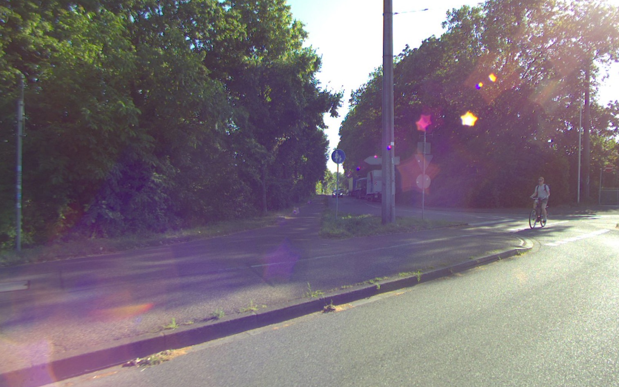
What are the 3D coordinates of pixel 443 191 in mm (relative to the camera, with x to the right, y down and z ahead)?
(11487, -215, 34531)

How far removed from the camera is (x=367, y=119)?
47.3 meters

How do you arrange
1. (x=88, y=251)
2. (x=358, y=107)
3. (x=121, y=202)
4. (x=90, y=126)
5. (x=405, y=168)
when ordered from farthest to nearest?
(x=358, y=107) > (x=405, y=168) > (x=121, y=202) > (x=90, y=126) > (x=88, y=251)

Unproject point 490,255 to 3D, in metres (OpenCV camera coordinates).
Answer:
(3.64, 1.20, 8.09)

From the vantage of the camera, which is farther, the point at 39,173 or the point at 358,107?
the point at 358,107

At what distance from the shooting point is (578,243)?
10.3 metres

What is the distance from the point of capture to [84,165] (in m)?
9.18

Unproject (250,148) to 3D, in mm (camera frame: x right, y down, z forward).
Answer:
(-2202, -1640, 15215)

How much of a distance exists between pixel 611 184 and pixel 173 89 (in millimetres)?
34105

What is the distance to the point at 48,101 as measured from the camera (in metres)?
9.10

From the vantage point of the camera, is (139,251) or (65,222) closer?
(139,251)

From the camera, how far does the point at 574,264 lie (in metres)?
7.68

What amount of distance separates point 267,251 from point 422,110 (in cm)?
3341

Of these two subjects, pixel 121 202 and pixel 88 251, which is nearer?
pixel 88 251

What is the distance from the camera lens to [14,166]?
9197 mm

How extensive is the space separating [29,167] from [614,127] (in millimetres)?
39841

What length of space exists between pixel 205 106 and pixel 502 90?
25.9 metres

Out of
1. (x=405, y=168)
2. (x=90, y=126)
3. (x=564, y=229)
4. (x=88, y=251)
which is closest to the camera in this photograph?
(x=88, y=251)

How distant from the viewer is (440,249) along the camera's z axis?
8781 millimetres

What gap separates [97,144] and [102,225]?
234cm

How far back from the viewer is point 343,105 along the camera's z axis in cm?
2045

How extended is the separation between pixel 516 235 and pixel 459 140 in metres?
25.6

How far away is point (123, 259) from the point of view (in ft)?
24.4
